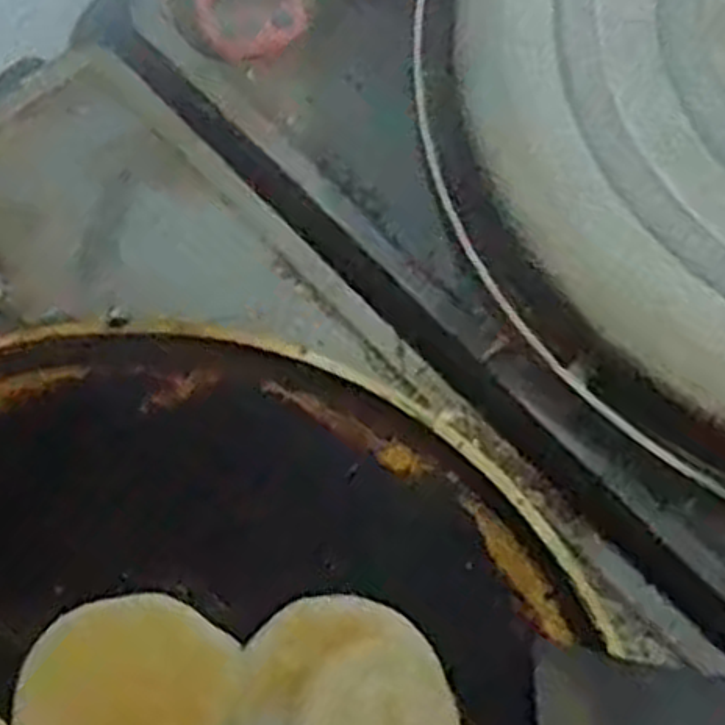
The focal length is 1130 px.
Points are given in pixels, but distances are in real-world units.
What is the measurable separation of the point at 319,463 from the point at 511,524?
0.374 feet

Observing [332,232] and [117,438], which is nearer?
[117,438]

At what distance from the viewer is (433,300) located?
715mm

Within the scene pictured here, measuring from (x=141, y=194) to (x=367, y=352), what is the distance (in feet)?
0.623

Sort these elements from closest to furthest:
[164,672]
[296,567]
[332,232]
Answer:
[164,672] → [296,567] → [332,232]

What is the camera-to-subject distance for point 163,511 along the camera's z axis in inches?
25.39

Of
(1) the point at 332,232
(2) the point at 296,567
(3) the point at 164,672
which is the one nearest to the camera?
(3) the point at 164,672

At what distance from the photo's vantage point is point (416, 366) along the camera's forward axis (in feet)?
2.298

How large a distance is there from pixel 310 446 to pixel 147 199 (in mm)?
217

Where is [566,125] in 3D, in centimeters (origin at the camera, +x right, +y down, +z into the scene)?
(11.5, -13.4, 64.2)

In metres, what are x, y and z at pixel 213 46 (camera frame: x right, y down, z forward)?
(-0.104, -0.220, 0.779)

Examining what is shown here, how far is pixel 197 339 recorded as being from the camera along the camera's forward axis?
652 millimetres

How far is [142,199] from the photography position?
29.48 inches

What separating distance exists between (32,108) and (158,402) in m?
0.264

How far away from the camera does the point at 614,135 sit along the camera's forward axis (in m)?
0.638

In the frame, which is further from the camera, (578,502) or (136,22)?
(136,22)

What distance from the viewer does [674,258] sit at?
60.9cm

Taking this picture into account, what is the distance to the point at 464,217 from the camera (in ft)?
2.106

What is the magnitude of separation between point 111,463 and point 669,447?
1.014 ft

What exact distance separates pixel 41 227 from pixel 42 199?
2.3 centimetres

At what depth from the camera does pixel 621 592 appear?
2.117 ft

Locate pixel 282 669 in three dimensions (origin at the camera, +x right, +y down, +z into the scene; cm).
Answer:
(-4.1, 15.5, 57.1)

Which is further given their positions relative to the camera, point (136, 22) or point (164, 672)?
point (136, 22)
